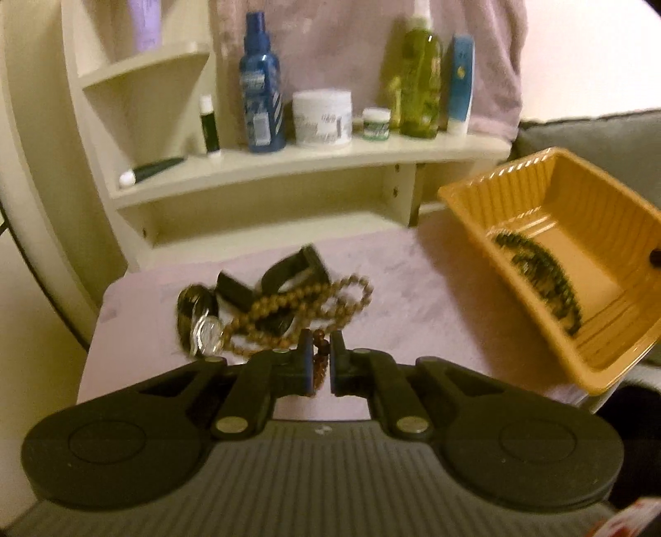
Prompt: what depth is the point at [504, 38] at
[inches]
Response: 11.2 inches.

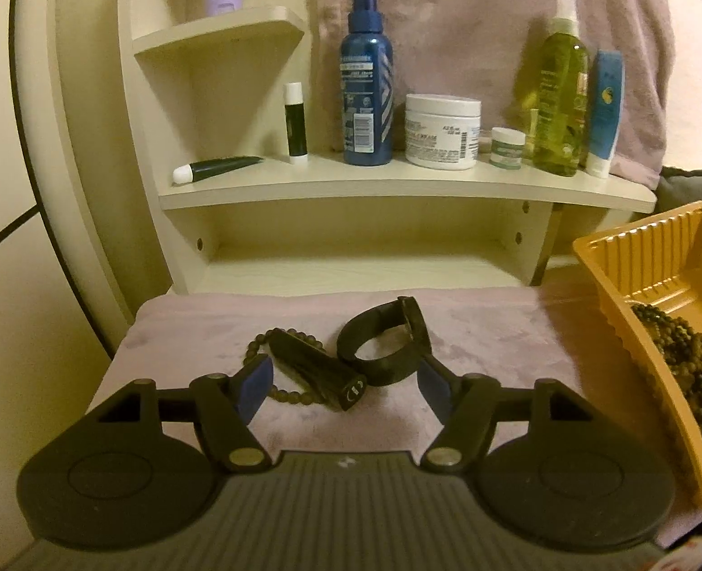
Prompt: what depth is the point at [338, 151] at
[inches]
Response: 11.3 inches.

